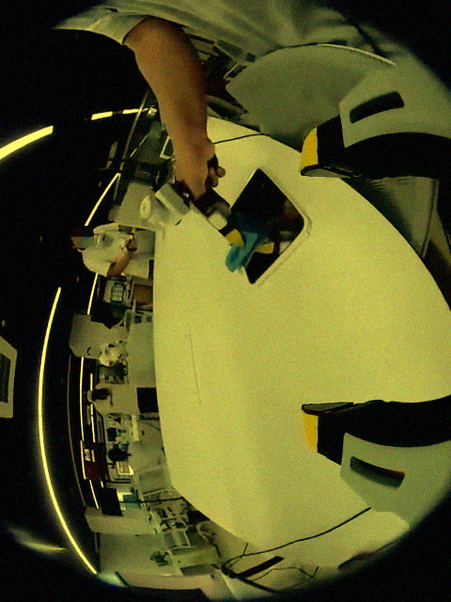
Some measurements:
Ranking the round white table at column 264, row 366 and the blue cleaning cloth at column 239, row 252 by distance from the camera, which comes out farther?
blue cleaning cloth

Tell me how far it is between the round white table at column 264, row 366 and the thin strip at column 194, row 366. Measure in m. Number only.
0.345

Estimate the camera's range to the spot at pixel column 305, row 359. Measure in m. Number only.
0.257

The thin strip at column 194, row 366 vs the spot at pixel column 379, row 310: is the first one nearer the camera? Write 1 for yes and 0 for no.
0

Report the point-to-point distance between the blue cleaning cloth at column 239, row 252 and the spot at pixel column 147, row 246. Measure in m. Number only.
1.672

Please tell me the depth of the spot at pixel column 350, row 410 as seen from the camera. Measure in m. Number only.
0.064

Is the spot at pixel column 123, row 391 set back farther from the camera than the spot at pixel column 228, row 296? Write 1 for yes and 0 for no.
1

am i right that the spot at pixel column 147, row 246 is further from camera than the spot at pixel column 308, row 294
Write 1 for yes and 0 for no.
1

